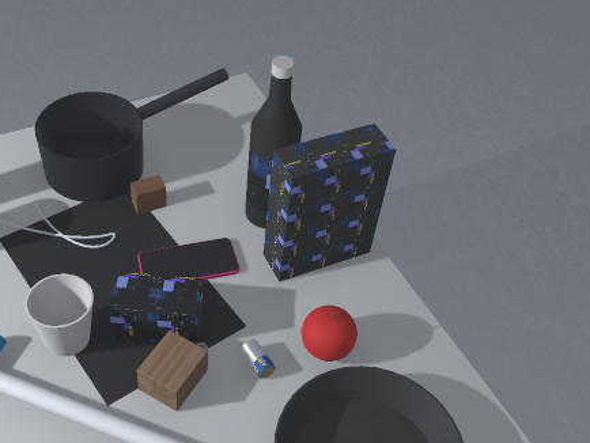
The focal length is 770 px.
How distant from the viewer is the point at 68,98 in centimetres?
128.2

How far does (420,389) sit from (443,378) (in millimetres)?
78

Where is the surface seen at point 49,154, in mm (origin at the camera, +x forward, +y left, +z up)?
(1191, 382, 104)

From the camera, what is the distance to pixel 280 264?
1150 millimetres

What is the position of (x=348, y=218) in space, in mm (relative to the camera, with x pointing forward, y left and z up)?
(1140, -79, 5)

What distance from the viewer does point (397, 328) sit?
1143 millimetres

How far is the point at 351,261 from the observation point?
122.0 cm

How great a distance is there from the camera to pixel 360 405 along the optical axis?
3.435 ft

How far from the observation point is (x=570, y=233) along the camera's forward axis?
93.18 inches

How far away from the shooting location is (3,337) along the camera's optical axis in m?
1.043

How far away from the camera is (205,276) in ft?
3.816

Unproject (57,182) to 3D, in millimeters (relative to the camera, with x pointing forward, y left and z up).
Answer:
(1236, 382, 62)

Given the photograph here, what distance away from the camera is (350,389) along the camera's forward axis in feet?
3.432
